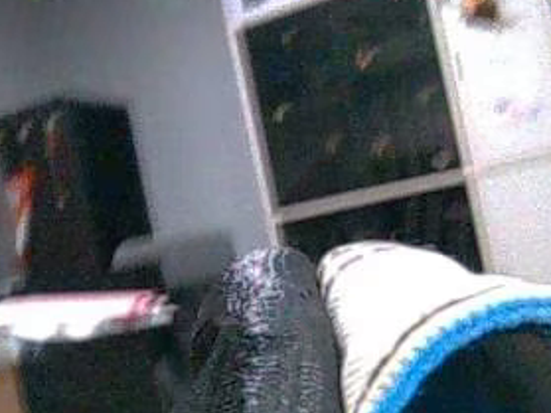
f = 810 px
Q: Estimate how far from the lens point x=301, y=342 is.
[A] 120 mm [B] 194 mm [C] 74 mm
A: [C]
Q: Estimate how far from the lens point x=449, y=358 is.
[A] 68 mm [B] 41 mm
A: [A]
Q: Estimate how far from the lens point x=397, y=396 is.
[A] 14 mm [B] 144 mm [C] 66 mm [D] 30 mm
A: [C]
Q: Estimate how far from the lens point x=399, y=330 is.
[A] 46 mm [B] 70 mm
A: [B]
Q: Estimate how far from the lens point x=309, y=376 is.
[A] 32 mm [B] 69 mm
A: [B]
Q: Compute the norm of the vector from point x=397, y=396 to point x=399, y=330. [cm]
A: 0.6 cm
